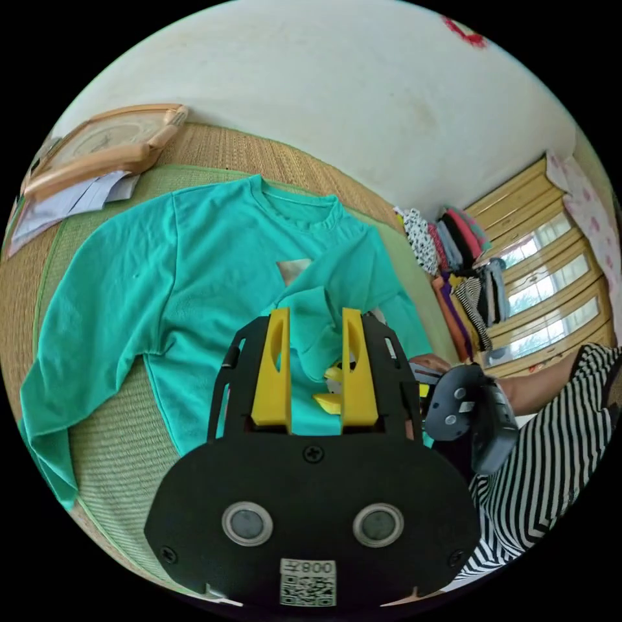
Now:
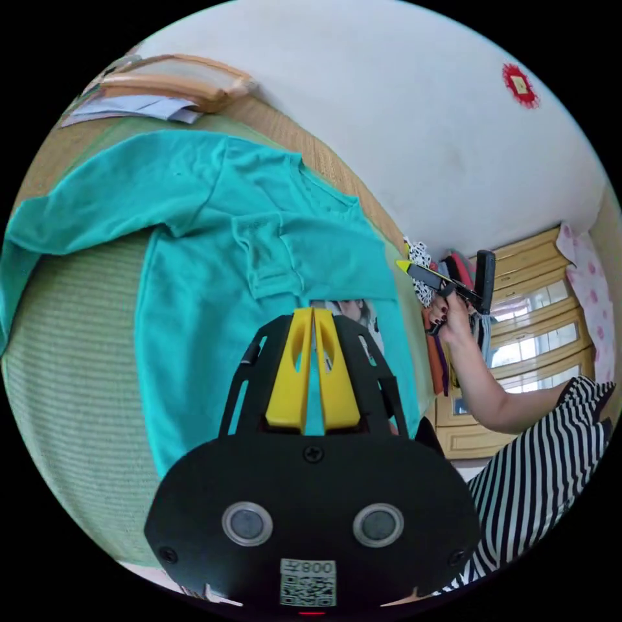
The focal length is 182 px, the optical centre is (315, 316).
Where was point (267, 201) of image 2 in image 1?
[240, 255]
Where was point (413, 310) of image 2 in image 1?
[422, 286]
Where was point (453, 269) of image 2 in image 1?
[452, 226]
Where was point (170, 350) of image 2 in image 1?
hidden
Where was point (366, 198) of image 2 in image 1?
[344, 185]
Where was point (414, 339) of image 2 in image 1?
[430, 319]
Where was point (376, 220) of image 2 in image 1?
[361, 205]
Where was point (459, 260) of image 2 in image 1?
[455, 216]
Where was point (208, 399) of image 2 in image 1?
hidden
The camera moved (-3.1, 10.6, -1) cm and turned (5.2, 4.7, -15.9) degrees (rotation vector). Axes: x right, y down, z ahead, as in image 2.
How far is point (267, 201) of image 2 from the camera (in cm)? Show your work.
Same point in image 1: (240, 255)
Lens distortion: too large to triangulate
Depth ≈ 30.4 cm
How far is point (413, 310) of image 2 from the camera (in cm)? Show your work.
Same point in image 1: (422, 286)
Lens distortion: too large to triangulate
Depth ≈ 86.4 cm
